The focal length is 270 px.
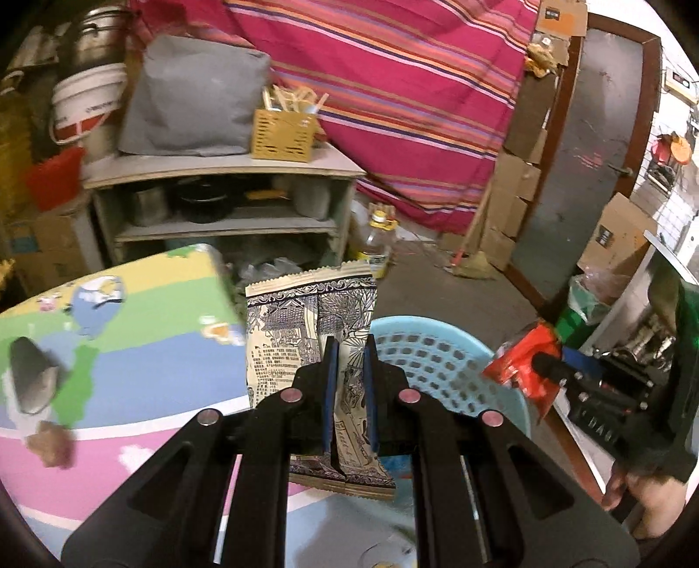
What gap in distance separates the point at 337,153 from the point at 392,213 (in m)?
0.474

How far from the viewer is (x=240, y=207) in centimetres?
78.3

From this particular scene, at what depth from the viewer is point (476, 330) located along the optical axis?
3.655 ft

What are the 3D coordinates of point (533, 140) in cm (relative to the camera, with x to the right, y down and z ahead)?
(106.4, -79.4, 114.2)

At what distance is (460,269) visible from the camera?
1.432 metres

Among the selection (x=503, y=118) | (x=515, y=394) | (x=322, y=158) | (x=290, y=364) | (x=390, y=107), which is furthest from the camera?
(x=503, y=118)

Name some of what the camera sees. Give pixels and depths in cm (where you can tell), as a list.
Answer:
- brown crumpled scrap (50, 443)
- cartoon-print table cover (130, 362): 21.6 cm
- flat printed wrapper (305, 331): 14.1 cm
- grey paper cone (32, 375)

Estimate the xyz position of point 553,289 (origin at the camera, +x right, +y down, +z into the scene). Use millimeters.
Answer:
(1166, 62, 1221)

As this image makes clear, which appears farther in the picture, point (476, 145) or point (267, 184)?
point (476, 145)

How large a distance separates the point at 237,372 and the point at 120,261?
68.9 centimetres

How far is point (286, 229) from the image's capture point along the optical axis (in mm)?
773

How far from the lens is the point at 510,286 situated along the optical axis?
4.793 feet

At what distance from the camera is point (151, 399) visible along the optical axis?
19.5cm

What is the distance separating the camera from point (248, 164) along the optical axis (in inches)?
22.90

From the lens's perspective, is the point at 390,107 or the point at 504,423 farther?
the point at 390,107

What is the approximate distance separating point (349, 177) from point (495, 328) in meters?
0.984

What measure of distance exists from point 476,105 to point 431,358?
1.247m

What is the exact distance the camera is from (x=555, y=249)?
3.898 ft
